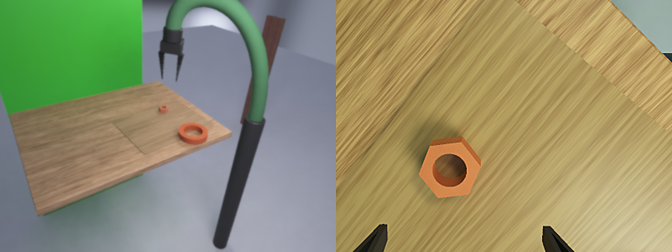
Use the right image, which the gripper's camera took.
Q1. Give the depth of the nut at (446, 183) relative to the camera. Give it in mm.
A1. 278 mm

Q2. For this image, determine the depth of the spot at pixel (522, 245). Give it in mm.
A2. 306 mm

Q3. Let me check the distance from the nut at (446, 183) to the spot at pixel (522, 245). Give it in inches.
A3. 3.2 in

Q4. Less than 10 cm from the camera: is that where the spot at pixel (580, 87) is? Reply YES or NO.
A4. NO

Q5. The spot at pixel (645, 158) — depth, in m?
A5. 0.300 m

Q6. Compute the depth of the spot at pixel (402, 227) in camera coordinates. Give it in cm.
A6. 29.7 cm

